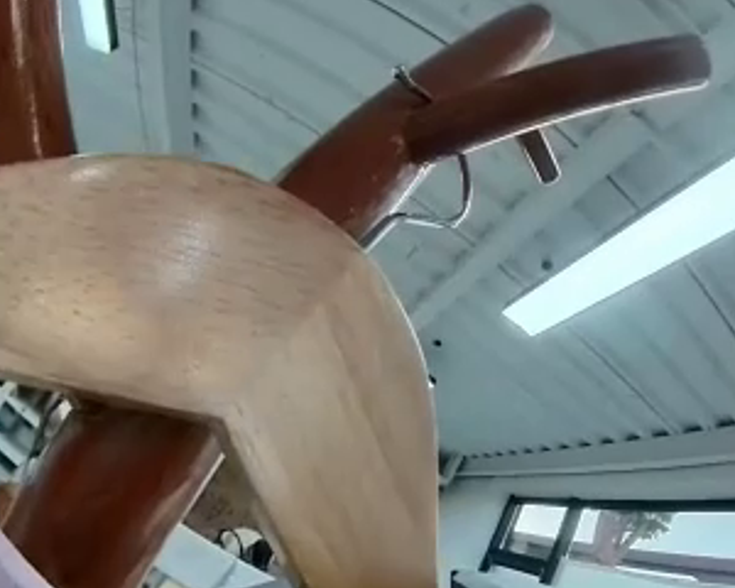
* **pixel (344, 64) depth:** 60.8 in
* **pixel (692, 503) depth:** 65.2 in
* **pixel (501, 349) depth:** 89.9 in
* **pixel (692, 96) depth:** 31.2 in
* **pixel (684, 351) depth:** 58.4 in
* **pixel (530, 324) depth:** 58.3 in
